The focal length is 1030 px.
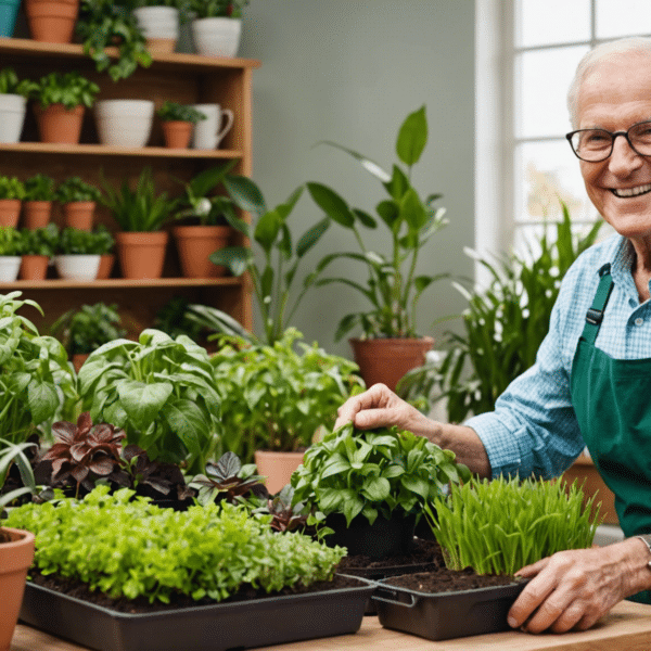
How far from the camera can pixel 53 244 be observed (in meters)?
4.37

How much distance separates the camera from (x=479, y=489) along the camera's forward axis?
139 centimetres

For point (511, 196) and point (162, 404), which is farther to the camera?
point (511, 196)

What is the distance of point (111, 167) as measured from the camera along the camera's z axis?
480 centimetres

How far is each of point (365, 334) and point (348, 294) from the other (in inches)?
16.2

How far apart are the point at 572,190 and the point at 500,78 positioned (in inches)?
29.5

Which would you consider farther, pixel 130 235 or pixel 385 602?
pixel 130 235

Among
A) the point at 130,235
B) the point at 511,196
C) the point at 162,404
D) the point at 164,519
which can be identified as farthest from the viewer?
the point at 511,196

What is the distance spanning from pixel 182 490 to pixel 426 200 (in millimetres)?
3700

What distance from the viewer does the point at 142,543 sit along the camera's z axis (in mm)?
1158

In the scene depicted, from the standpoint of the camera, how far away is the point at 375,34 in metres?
5.28

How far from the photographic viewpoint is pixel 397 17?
208 inches

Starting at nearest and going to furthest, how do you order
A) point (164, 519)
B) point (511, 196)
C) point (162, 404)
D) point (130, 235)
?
point (164, 519) < point (162, 404) < point (130, 235) < point (511, 196)

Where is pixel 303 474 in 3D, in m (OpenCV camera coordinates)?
(-0.03, 0.22, 1.52)

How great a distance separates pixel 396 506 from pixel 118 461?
0.43 metres

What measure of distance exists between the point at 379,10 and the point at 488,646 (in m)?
4.52

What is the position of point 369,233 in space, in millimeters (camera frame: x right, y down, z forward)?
(225, -470, 5293)

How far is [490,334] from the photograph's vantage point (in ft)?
13.7

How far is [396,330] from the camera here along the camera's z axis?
4.87 metres

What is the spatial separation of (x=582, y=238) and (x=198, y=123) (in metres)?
1.80

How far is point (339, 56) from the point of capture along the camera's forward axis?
5211 millimetres

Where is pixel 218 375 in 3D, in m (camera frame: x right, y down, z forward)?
(-0.28, 0.13, 2.69)

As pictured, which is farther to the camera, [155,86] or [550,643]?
[155,86]
